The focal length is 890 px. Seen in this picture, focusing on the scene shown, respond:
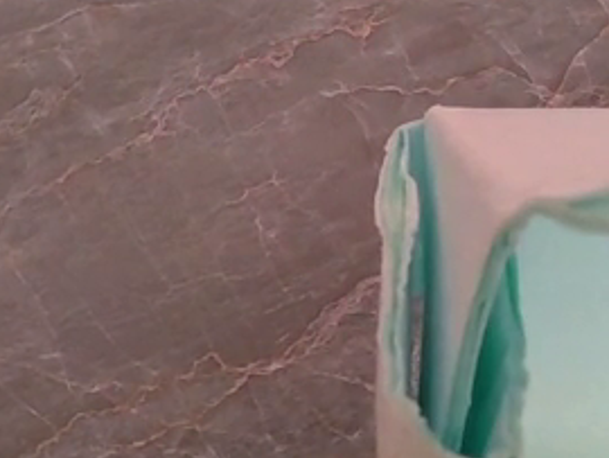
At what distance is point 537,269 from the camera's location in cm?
8.2

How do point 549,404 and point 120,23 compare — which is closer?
point 549,404

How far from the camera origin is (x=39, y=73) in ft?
0.787

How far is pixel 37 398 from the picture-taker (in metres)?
0.194

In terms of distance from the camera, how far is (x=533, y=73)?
0.231 meters

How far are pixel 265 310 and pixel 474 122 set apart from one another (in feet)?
0.424

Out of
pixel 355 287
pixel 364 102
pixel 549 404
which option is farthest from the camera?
pixel 364 102

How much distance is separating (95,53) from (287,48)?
50mm

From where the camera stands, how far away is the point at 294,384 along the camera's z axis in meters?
0.192

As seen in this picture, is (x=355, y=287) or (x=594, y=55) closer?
(x=355, y=287)

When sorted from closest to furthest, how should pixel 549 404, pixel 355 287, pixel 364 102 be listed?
pixel 549 404
pixel 355 287
pixel 364 102

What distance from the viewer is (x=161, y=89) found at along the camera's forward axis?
235 millimetres

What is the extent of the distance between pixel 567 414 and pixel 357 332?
106mm

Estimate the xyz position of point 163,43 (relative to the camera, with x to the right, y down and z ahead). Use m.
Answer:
(-0.036, -0.048, 0.243)

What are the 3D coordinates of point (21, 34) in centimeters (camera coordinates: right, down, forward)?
(-7.3, -5.0, 24.7)

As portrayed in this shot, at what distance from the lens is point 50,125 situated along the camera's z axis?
0.759 feet

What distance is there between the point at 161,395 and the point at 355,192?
6.6 cm

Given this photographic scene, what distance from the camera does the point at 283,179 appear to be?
0.219 m

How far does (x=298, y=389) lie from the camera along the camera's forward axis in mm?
191

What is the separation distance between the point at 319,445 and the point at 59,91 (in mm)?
115

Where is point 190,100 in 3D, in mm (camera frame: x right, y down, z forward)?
(-28, -32, 232)

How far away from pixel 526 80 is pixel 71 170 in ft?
0.381
